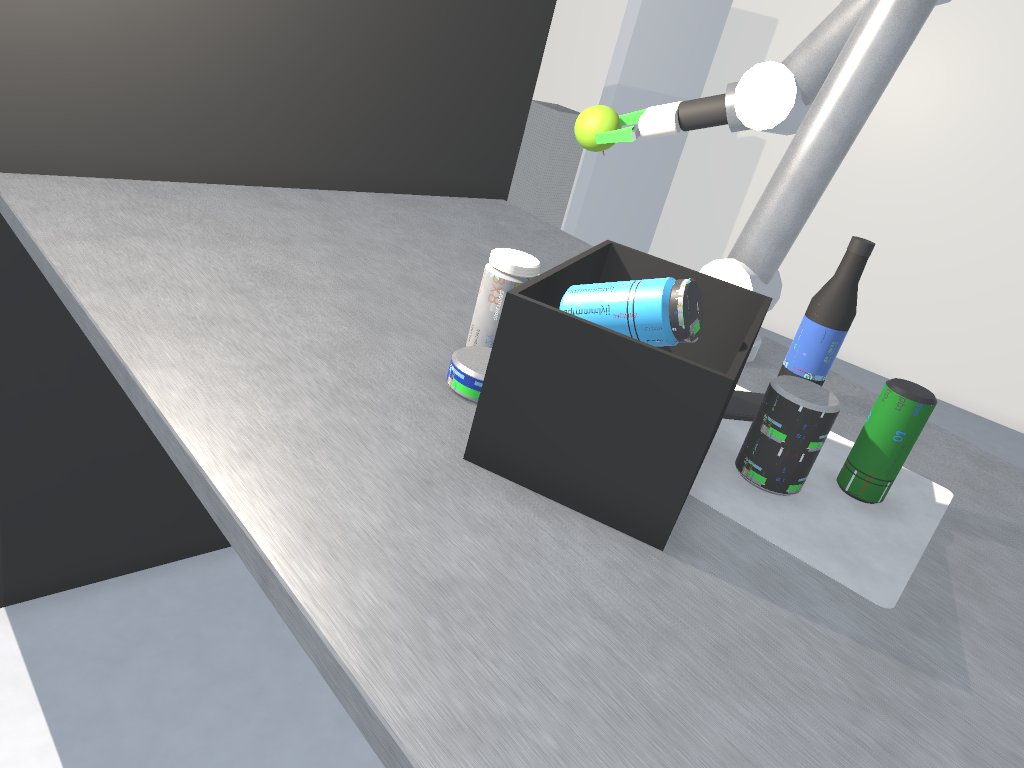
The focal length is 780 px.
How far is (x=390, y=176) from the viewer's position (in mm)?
1530

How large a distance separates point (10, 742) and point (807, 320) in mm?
1360

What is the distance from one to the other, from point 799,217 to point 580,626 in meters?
0.736

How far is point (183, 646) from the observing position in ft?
4.781

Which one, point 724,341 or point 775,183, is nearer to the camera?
point 724,341

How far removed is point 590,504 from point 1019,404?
3.880 meters

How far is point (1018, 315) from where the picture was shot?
3.659 metres

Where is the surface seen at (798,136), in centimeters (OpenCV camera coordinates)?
(38.5, -33.3, 104.2)

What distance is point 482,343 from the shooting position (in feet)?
3.025

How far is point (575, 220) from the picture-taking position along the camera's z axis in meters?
2.984

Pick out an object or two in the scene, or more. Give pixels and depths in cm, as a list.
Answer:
- can [886, 440]: 82.1 cm

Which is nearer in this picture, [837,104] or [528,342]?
[528,342]

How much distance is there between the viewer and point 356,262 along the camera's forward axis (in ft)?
3.740

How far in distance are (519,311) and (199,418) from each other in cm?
29.6

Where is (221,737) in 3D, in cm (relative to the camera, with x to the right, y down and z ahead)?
(-49.1, 59.8, 131.3)

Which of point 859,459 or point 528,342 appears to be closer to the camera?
point 528,342

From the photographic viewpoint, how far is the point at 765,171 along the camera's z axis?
4060 millimetres

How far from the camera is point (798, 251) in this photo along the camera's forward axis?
4.080m
